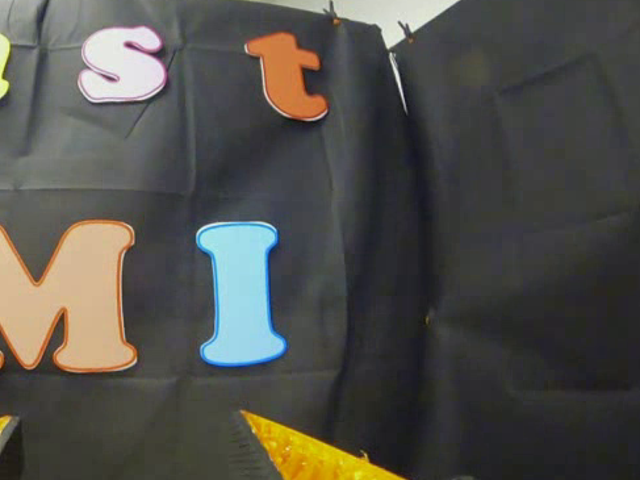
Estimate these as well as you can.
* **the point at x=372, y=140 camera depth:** 1059 mm
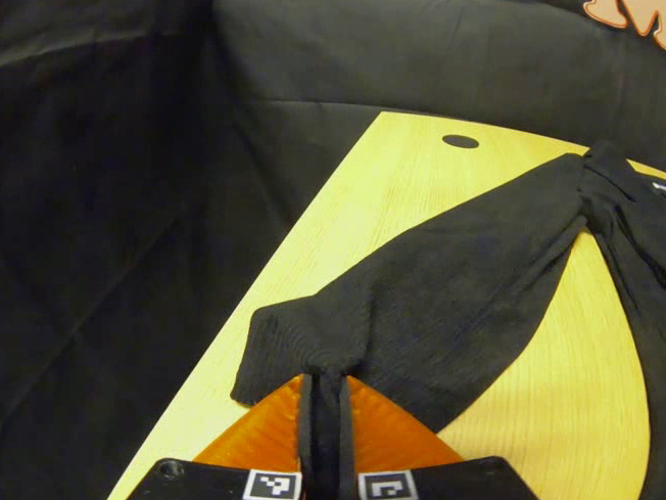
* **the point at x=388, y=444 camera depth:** 83 mm
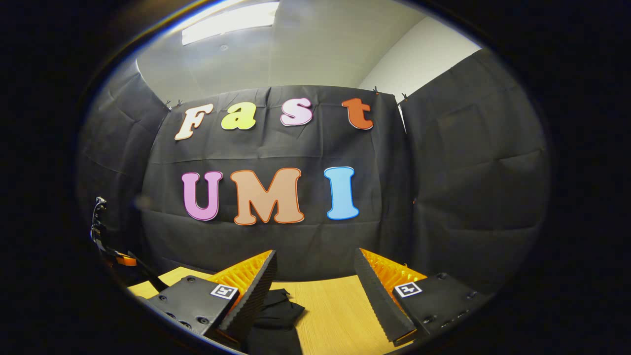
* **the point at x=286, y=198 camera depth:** 787 mm
